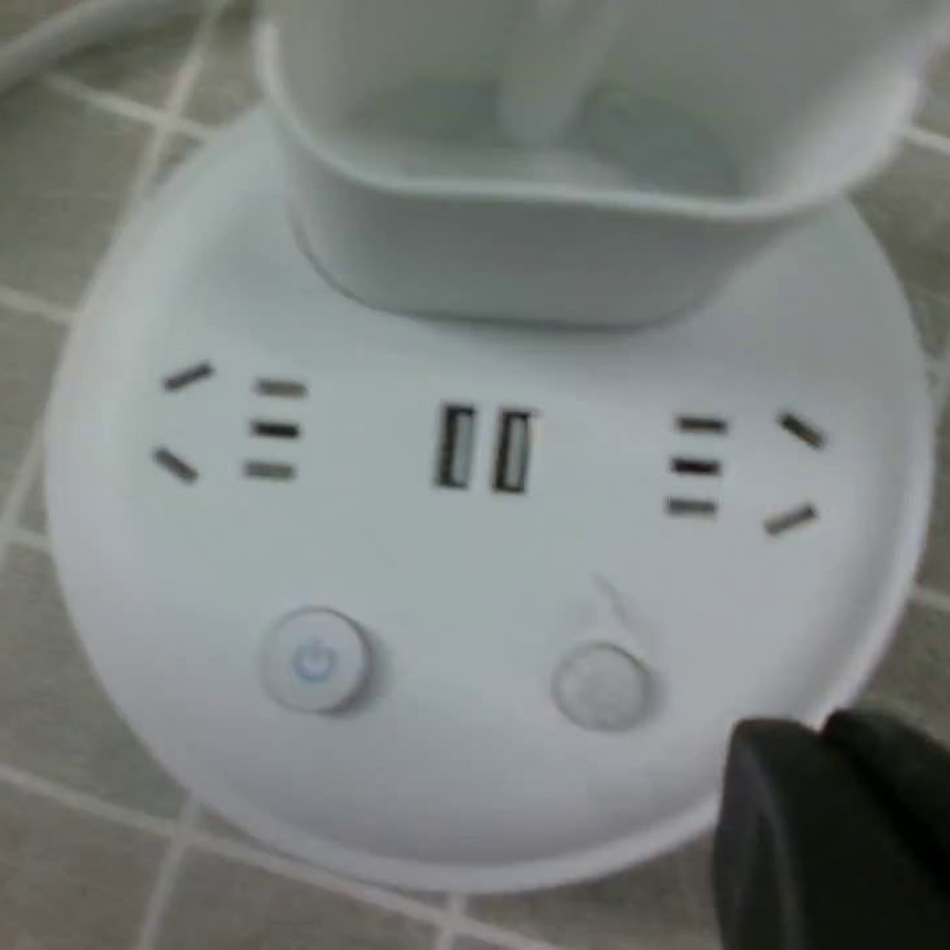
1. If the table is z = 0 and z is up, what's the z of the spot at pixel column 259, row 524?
Around 0.028 meters.
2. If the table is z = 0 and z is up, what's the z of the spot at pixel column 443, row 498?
Around 0.029 meters.
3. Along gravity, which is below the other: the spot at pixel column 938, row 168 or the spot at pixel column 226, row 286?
The spot at pixel column 938, row 168.
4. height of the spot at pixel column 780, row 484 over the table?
Around 0.028 meters.
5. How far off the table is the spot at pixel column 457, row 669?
Around 0.029 meters.
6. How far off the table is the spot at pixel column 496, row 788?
Around 0.028 meters.
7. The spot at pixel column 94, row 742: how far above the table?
Around 0.000 meters.
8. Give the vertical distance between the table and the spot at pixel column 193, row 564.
Around 0.028 meters.
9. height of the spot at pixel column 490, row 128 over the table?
Around 0.027 meters.
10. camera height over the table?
Around 0.202 meters.
